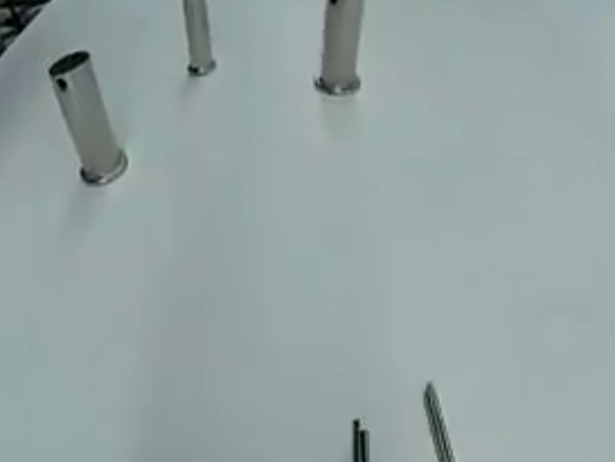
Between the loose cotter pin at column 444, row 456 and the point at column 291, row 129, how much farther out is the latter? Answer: 109 mm.
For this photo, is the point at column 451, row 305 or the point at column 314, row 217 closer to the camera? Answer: The point at column 451, row 305.
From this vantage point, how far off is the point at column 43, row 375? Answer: 156 mm.
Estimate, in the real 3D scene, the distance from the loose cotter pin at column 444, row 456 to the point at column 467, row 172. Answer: 142 mm.
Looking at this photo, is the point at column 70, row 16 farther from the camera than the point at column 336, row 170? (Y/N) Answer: Y.
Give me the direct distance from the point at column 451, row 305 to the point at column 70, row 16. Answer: 431 mm.
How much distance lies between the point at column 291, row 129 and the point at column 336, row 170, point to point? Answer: 39 mm.
